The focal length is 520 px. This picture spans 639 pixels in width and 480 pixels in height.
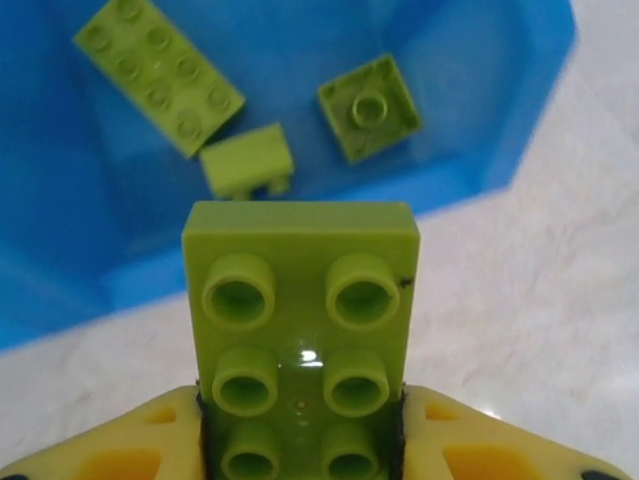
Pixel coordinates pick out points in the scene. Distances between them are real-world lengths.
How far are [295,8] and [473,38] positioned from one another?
9.4cm

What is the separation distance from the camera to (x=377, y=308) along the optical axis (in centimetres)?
7.5

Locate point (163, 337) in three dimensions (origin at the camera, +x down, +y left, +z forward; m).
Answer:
(0.043, 0.070, 0.227)

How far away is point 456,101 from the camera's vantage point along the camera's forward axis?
0.557 feet

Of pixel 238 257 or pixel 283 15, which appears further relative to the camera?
pixel 283 15

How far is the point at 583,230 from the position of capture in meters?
0.236

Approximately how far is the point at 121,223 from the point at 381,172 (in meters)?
0.110

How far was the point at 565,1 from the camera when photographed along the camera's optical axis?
116 mm

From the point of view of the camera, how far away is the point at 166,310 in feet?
0.739

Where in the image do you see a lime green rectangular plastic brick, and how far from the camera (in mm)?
[299,302], 75 mm

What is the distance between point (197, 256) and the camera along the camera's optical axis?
0.237 feet

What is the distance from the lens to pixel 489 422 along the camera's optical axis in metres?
0.078

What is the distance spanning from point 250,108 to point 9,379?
16.1cm

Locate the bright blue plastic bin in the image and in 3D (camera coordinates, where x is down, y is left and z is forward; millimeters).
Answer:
(37,262), at (6, 74, 130)

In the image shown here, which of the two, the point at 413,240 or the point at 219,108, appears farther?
the point at 219,108

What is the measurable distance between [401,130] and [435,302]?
3.15 inches

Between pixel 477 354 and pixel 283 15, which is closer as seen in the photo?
pixel 283 15

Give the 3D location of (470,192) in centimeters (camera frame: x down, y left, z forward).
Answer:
(-1.6, -5.0, 17.4)

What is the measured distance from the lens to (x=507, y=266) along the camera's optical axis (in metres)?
0.235
